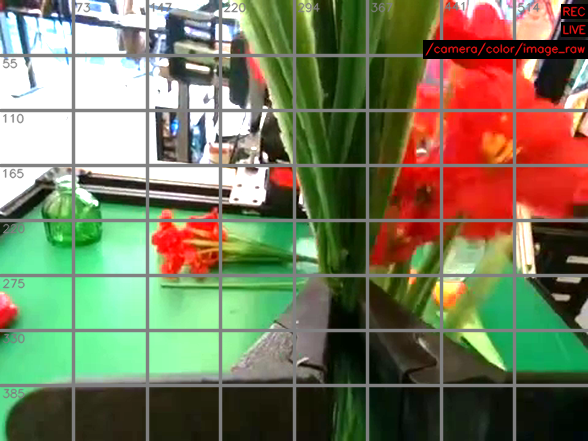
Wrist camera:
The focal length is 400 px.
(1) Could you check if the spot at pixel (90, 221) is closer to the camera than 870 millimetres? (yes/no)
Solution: Yes.
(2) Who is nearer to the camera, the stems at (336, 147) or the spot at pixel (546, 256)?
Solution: Closer: the stems at (336, 147)
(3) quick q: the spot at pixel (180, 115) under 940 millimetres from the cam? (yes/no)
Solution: No.
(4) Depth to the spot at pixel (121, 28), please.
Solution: Somewhere near 3797 millimetres.
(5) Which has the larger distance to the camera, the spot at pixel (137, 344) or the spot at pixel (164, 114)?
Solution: The spot at pixel (164, 114) is the farther one.
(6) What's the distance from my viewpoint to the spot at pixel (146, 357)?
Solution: About 373 millimetres from the camera.
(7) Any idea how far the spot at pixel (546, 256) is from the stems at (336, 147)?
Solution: Roughly 741 millimetres.
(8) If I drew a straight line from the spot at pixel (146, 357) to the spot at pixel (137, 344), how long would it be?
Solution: Best guess: 19 millimetres.
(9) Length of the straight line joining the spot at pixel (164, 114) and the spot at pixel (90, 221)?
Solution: Roughly 2159 millimetres.
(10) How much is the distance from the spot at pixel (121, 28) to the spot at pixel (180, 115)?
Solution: About 2583 millimetres, straight-line.
